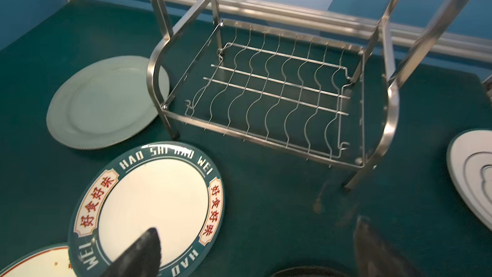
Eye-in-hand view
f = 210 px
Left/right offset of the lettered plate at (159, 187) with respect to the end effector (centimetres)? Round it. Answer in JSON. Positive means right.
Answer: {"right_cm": -14}
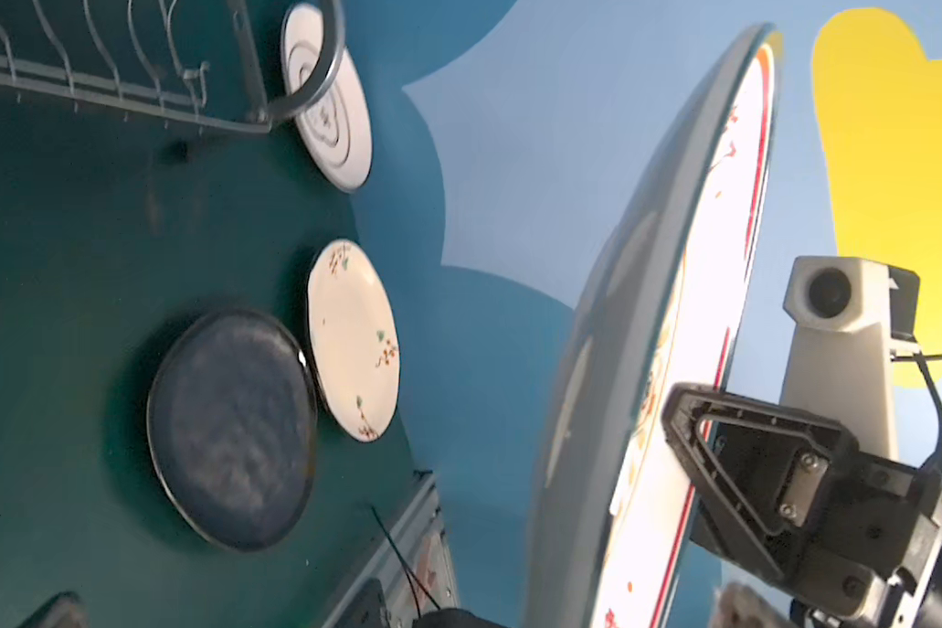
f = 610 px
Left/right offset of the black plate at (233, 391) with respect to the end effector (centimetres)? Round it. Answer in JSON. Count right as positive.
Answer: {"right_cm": -12}
